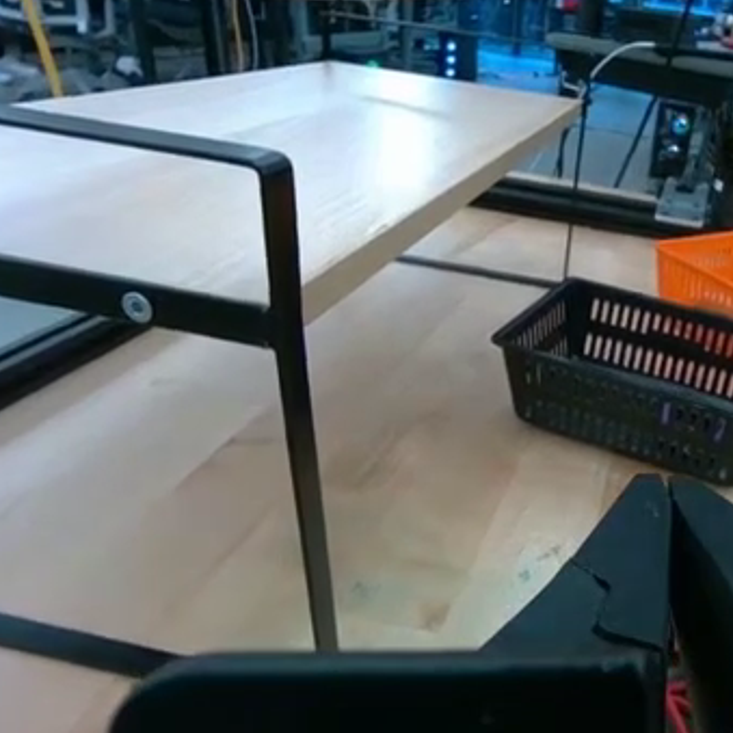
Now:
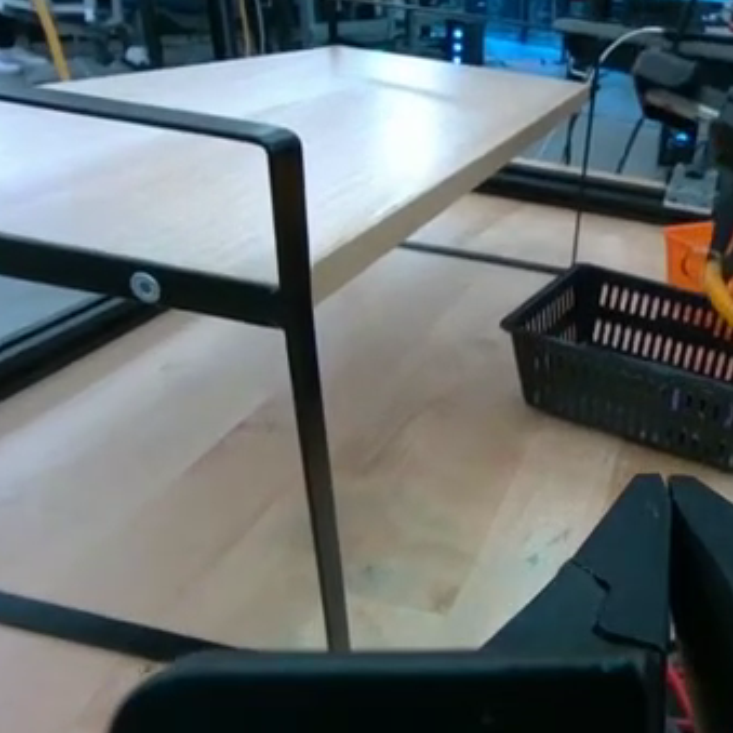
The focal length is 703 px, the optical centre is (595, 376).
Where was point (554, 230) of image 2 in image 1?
[546, 243]
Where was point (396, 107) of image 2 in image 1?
[390, 124]
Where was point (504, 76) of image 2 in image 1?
[498, 93]
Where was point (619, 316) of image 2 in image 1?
[610, 330]
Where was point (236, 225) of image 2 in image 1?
[228, 245]
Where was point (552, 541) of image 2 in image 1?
[543, 556]
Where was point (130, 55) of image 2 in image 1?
[122, 65]
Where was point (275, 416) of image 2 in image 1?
[266, 431]
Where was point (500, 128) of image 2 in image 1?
[493, 145]
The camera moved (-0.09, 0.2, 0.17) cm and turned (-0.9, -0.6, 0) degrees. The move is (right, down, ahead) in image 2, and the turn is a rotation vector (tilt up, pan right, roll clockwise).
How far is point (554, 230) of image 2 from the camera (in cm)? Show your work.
Match in image 1: (546, 243)
Lens distortion: small
With the camera's turn undone = (546, 243) rotated by (0.9, 0.6, 0) degrees = (553, 232)
Parallax in y = 232 - 230 = 2 px, too small to triangulate
Estimated depth ~ 68.0 cm
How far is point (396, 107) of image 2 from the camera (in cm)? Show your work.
Match in image 1: (390, 124)
Lens distortion: small
With the camera's turn undone = (390, 124) rotated by (0.9, 0.6, 0) degrees = (397, 112)
Parallax in y = 112 - 107 = 5 px, too small to triangulate
Estimated depth ~ 35.8 cm
